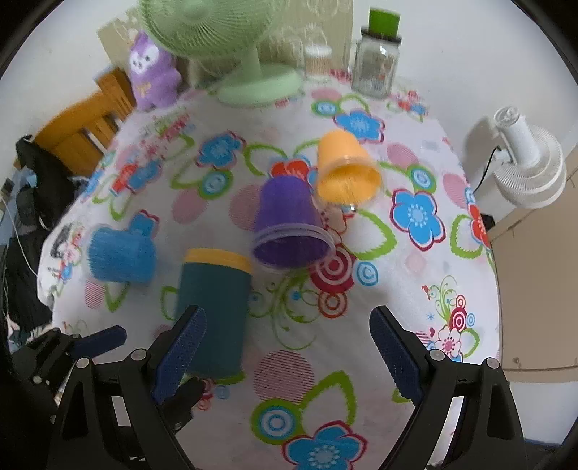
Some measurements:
Estimate depth: the spot at column 389, row 355.
3.4 inches
Looking at this photo, what's the depth of the spot at column 112, row 343?
5.2 inches
From where the camera stands, is the spot at column 355, row 316 or the spot at column 329, row 122 closer?
the spot at column 355, row 316
